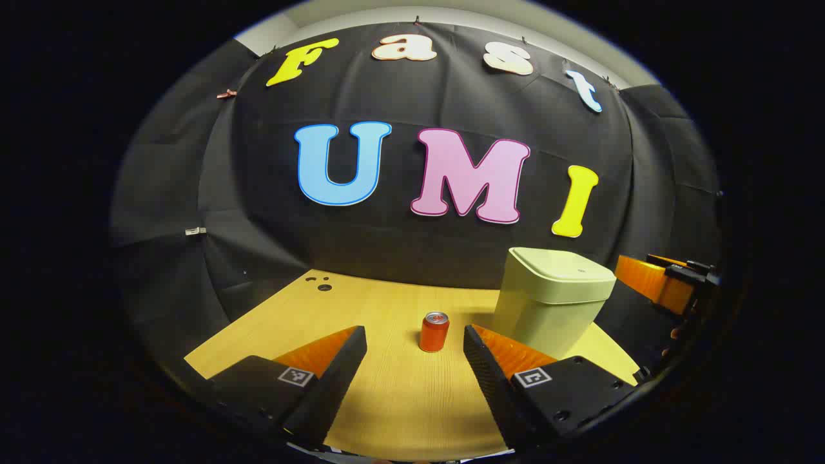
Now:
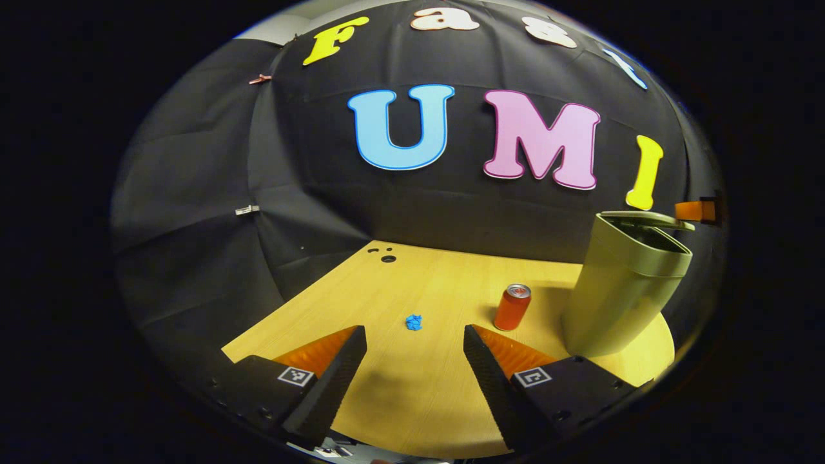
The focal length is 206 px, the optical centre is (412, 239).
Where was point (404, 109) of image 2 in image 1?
[344, 145]
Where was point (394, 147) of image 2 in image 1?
[330, 183]
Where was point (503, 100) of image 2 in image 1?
[435, 139]
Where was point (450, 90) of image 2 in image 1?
[387, 128]
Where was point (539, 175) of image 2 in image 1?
[462, 212]
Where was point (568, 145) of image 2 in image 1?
[492, 182]
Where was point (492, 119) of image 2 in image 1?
[423, 158]
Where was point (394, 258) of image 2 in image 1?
[330, 286]
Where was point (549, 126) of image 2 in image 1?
[476, 164]
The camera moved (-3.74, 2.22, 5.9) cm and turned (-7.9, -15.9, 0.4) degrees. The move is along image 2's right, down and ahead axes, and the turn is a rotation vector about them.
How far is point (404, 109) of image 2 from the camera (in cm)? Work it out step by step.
In image 1: (344, 145)
Lens distortion: too large to triangulate
Depth ≈ 49.9 cm
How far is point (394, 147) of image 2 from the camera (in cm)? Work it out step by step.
In image 1: (330, 183)
Lens distortion: too large to triangulate
Depth ≈ 56.6 cm
